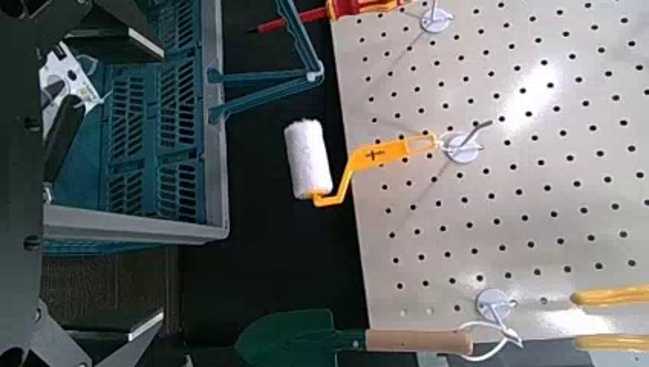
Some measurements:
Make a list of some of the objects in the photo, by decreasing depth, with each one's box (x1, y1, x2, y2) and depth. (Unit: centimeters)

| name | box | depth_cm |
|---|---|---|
| white plastic object | [421, 8, 453, 34] | 42.1 |
| white hook | [439, 121, 493, 164] | 38.7 |
| white plastic object | [445, 133, 482, 164] | 38.6 |
| yellow-handled tool | [312, 135, 438, 206] | 35.9 |
| white pegboard | [332, 0, 649, 339] | 35.5 |
| teal plastic crate | [46, 0, 207, 255] | 35.4 |
| paint roller | [285, 119, 439, 206] | 35.1 |
| white plastic object | [476, 289, 516, 323] | 35.0 |
| green garden trowel | [234, 309, 473, 367] | 30.9 |
| yellow-handled tool | [571, 284, 649, 352] | 25.2 |

